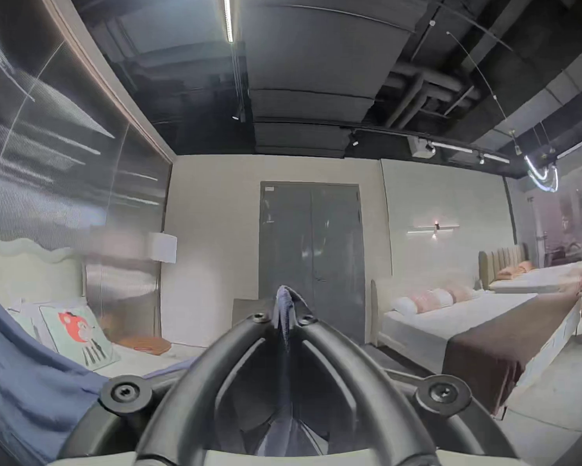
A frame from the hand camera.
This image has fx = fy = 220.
Could you estimate how far the surface at (205, 266) is from the camera in metres? -> 2.8
distance from camera to the surface at (252, 182) in metres? -> 3.0
Compare the surface at (139, 198) with the surface at (323, 167): which one is closer to the camera? -> surface at (139, 198)
The surface at (320, 192) — depth in metres? -> 3.1
For the log: distance between the surface at (252, 182) and the surface at (167, 201) in metres? -> 1.3
the depth at the surface at (292, 183) in metres? -> 3.1
